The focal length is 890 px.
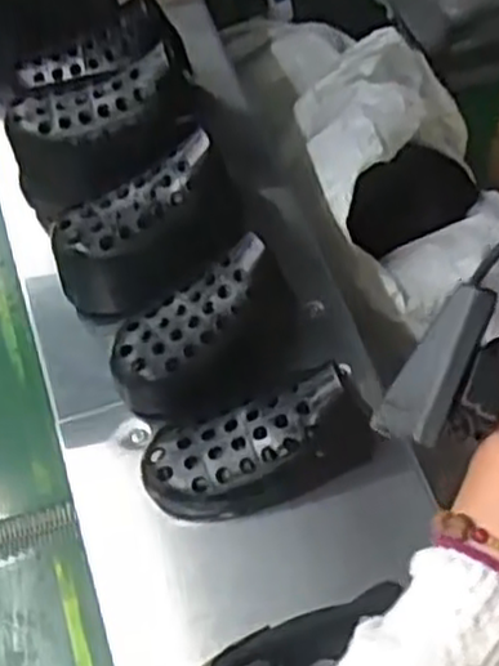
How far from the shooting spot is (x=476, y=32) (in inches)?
62.14

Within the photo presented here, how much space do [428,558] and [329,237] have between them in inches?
20.99

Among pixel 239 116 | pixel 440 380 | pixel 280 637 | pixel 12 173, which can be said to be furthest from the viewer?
pixel 239 116

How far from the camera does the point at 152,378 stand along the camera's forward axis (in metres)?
0.606

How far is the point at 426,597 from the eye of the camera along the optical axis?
34.0 centimetres

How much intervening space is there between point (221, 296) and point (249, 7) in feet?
2.656

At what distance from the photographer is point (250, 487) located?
592 millimetres

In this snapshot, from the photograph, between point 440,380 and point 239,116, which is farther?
point 239,116

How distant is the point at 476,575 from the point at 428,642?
0.031m

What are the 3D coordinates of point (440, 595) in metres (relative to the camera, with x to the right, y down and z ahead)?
(0.074, 0.102, 0.335)

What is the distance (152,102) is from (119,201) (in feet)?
0.258

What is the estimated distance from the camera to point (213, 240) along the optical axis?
664 millimetres

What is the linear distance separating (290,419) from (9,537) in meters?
0.223

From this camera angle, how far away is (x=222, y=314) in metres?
0.614

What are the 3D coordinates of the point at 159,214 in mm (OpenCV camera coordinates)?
(-64, -82, 653)

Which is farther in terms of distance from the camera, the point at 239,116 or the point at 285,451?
the point at 239,116

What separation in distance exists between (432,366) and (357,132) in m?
0.629

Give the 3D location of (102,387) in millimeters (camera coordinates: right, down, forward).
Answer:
(-113, 44, 690)

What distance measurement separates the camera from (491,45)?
160.2 centimetres

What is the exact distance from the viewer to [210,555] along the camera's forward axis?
1.942ft

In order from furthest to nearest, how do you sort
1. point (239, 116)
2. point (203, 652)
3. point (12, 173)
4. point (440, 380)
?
1. point (239, 116)
2. point (12, 173)
3. point (203, 652)
4. point (440, 380)

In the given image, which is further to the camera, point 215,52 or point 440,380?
point 215,52

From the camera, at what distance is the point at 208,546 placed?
1.957 feet
